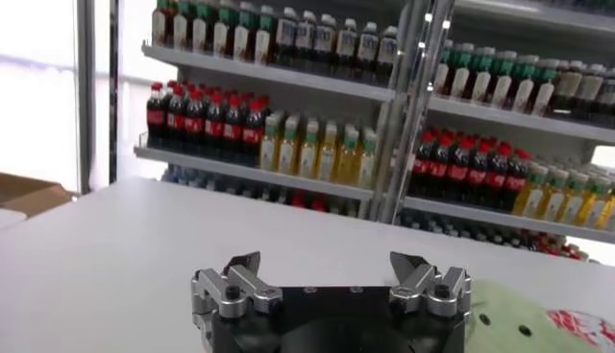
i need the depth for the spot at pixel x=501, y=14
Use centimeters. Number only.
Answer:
104.0
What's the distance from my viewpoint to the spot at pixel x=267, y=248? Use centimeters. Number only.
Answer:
50.6
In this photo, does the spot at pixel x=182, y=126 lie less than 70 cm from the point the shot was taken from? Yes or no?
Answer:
no
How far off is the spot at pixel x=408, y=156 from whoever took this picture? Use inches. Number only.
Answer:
39.0
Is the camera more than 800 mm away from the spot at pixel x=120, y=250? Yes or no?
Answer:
no
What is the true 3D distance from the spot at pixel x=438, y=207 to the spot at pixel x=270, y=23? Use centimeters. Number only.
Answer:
87.1
